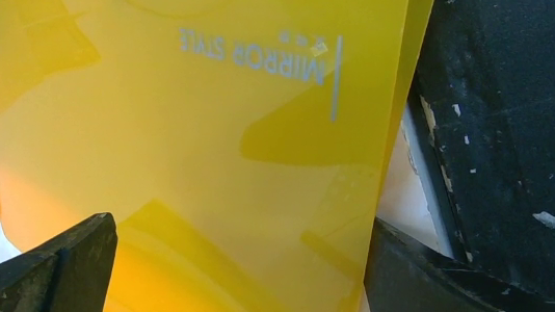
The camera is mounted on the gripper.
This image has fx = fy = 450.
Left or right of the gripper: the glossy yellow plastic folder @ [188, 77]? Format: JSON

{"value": "left"}

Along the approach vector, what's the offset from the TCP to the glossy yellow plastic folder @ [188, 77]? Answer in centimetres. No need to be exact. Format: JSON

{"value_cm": 4}

